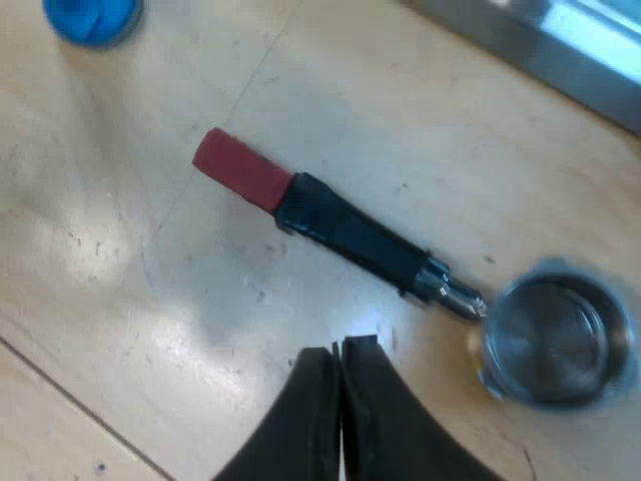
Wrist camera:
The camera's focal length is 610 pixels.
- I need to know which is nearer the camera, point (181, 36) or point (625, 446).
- Point (625, 446).
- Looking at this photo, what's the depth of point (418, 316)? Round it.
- Approx. 11 inches.
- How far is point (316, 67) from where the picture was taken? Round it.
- Approx. 12 inches.
